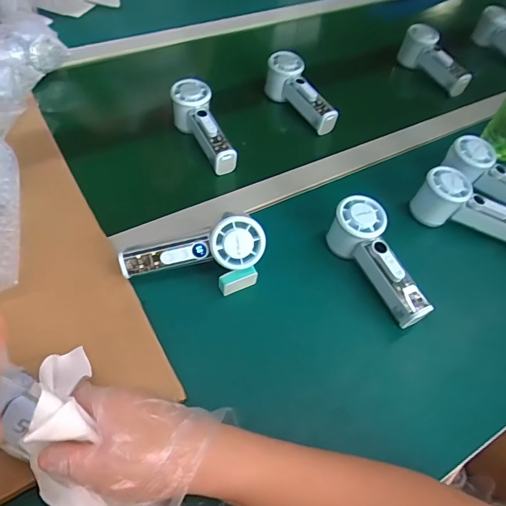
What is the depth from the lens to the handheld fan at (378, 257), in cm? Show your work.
Opposite edges: (342, 199), (406, 328)
Actual size parallel to the image plane: about 16.5 cm
Apparent size = sqrt((406 - 342)^2 + (328 - 199)^2) = 144 px
Focal length: about 410 px
Distance from the camera = focal length * actual size / apparent size = 410 * 16.5 / 144 = 47.0 cm
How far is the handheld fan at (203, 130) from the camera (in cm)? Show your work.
Opposite edges: (182, 79), (221, 175)
Actual size parallel to the image plane: about 15.2 cm
Apparent size = sqrt((221 - 182)^2 + (175 - 79)^2) = 104 px
Distance from the camera = focal length * actual size / apparent size = 410 * 15.2 / 104 = 59.9 cm
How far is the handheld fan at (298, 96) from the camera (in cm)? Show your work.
Opposite edges: (270, 56), (323, 135)
Actual size parallel to the image plane: about 15.2 cm
Apparent size = sqrt((323 - 270)^2 + (135 - 56)^2) = 95 px
Distance from the camera = focal length * actual size / apparent size = 410 * 15.2 / 95 = 65.6 cm
